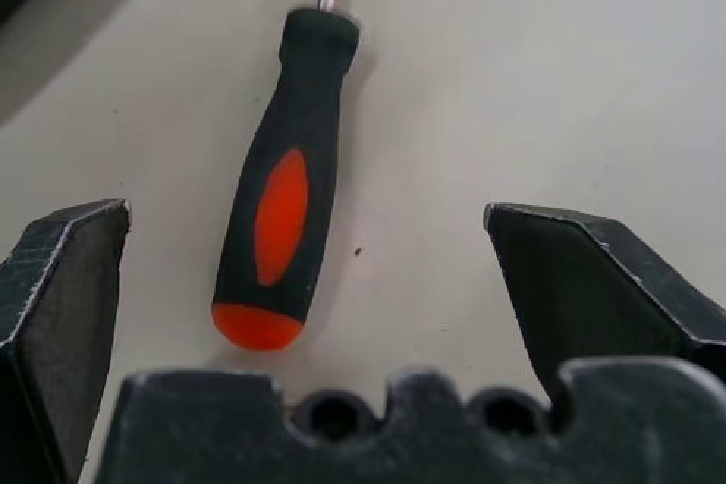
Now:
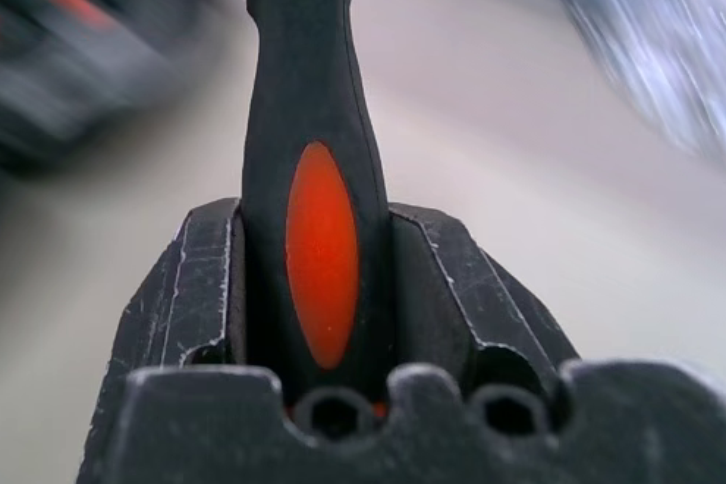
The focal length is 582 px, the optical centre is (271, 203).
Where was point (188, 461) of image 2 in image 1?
on the gripper
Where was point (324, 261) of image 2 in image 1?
moved
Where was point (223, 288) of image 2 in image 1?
on the gripper
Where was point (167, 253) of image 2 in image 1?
on the gripper
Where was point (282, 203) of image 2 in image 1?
moved
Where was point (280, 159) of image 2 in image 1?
moved
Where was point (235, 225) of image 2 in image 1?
on the gripper
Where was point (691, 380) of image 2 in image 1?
on the gripper
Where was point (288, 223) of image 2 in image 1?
moved
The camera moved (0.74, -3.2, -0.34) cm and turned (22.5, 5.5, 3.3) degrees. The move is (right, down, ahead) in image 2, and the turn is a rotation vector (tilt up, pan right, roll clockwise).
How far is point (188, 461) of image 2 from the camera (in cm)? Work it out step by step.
Match in image 1: it moves with the camera, so can't triangulate
Depth: about 5.4 cm
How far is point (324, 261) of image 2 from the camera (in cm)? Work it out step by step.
Match in image 1: it moved, so can't triangulate
Depth: about 8.5 cm
